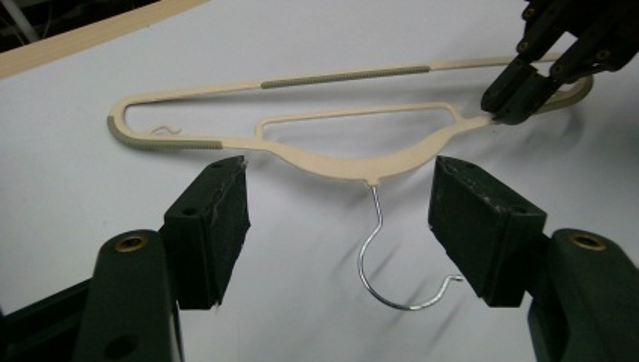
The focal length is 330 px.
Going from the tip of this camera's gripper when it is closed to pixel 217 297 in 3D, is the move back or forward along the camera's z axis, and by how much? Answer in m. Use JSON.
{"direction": "back", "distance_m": 0.027}

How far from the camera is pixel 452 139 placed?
0.276 meters

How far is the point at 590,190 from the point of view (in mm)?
246

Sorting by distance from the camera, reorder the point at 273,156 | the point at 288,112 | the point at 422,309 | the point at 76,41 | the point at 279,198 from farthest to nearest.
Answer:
the point at 76,41, the point at 288,112, the point at 273,156, the point at 279,198, the point at 422,309

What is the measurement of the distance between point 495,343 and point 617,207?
152 millimetres

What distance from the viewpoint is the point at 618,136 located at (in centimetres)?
28.3

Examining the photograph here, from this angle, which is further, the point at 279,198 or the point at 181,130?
the point at 181,130

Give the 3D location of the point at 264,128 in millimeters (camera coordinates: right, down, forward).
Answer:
(-47, -44, 278)

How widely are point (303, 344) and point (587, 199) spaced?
0.230m

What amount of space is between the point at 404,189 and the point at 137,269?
0.671ft

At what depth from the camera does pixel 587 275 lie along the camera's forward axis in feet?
0.199

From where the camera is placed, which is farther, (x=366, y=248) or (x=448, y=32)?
(x=448, y=32)

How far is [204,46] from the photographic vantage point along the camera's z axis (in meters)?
0.357

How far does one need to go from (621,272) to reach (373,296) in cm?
14.4

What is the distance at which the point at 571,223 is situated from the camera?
0.747 ft

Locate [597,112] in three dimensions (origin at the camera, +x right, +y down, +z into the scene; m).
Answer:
(0.259, -0.064, 0.302)

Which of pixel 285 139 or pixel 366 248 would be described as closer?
pixel 366 248

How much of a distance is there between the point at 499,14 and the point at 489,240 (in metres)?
0.452

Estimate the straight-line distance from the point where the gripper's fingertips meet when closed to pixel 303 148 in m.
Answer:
0.159

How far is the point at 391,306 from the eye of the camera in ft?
0.621

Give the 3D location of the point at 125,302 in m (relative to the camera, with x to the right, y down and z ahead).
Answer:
(-0.034, 0.021, 0.056)

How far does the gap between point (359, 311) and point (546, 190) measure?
0.173 meters

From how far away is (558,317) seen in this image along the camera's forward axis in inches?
2.63

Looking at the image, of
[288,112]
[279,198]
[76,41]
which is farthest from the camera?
[76,41]

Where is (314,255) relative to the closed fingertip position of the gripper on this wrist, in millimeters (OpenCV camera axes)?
(-8, 52, 101)

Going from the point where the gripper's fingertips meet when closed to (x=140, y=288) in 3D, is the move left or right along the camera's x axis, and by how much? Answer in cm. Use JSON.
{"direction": "left", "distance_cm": 3.7}

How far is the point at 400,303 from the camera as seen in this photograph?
19.1 centimetres
